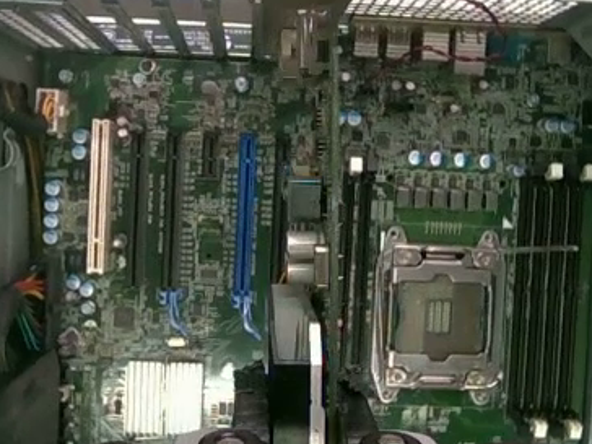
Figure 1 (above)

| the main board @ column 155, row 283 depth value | 36.7 cm |
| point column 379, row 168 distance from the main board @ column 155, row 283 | 14.5 cm |
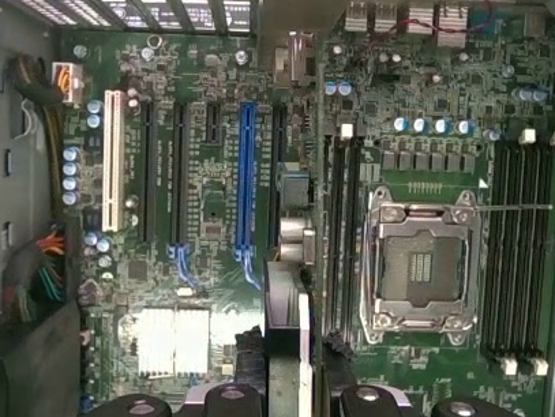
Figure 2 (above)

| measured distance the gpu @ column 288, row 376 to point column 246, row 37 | 25.2 cm |
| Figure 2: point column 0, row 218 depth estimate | 27.1 cm |
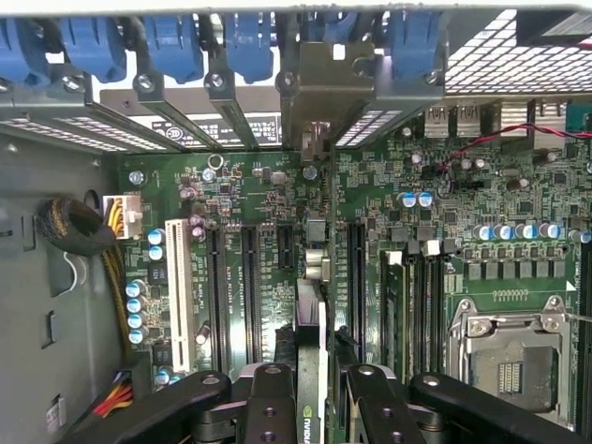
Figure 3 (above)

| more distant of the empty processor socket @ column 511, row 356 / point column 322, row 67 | the empty processor socket @ column 511, row 356 |
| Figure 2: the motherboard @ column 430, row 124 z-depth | 34.2 cm |
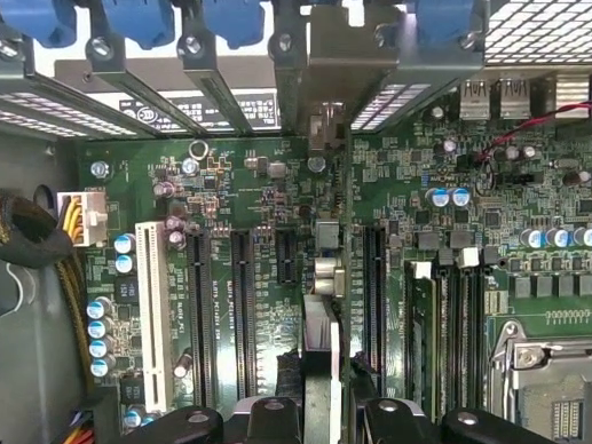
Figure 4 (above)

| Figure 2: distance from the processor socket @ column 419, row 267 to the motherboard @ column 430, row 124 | 9.2 cm |
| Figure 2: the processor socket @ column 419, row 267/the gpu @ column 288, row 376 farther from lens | the processor socket |
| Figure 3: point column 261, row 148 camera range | 21.0 cm |
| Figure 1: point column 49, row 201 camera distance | 35.4 cm |
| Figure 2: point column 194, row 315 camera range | 34.5 cm |
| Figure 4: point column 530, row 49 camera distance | 15.4 cm |
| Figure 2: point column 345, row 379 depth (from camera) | 12.4 cm |
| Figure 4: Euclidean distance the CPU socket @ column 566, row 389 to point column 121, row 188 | 23.4 cm |
